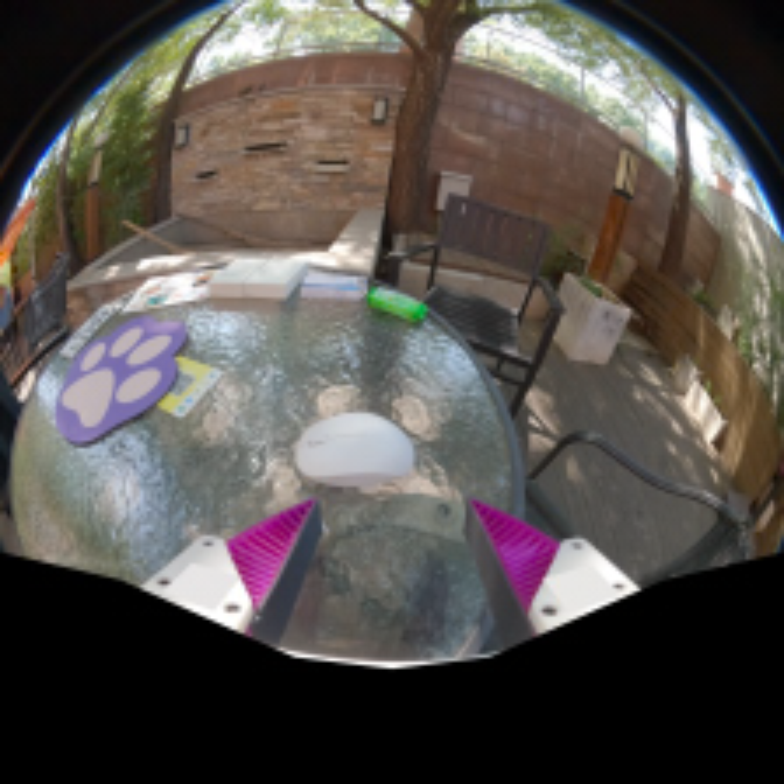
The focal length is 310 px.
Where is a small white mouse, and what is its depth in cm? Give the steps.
Position in the image: (344, 449)
Edges: (295, 449), (411, 449)
Size in the image = 411 - 295 = 116 px
Physical size ~ 9.5 cm
Distance = focal length * physical size / size in the image = 310 * 9.5 / 116 = 25.4 cm
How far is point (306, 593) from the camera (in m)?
0.170
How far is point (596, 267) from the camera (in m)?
1.961
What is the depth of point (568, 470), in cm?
121.5
